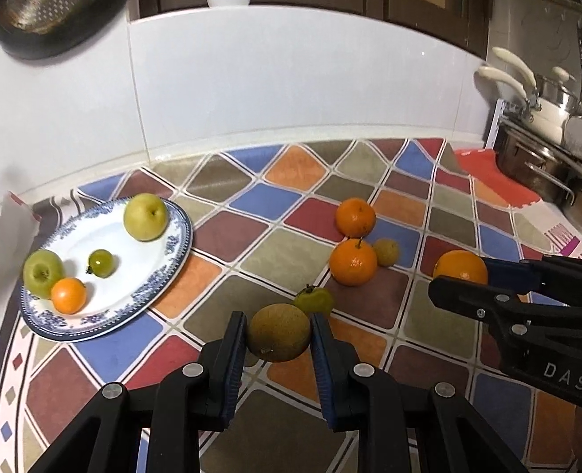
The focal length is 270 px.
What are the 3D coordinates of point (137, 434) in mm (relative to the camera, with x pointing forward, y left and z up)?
(57, 47, -61)

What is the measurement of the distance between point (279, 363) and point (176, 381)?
118 mm

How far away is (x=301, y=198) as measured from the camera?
34.3cm

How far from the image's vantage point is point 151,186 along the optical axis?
1.080 feet

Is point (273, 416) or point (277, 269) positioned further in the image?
point (277, 269)

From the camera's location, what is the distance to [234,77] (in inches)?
12.38

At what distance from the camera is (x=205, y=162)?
34.2cm

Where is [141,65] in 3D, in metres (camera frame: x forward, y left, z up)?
(0.256, 0.184, 0.220)

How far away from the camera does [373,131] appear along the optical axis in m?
0.430

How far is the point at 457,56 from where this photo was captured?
381 mm

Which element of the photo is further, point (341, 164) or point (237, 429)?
point (341, 164)

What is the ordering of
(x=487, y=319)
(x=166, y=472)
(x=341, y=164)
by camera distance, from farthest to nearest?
(x=341, y=164)
(x=487, y=319)
(x=166, y=472)

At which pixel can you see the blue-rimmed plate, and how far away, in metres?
(174, 259), 0.233 metres

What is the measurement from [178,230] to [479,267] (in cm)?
26.8

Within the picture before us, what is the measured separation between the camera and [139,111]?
29.3cm

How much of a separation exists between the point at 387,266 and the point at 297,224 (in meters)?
0.107

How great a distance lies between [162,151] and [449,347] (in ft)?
1.327

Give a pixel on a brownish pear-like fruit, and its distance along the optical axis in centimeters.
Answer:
(279, 333), 10.4 centimeters

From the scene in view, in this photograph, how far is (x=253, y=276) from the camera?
0.781 feet
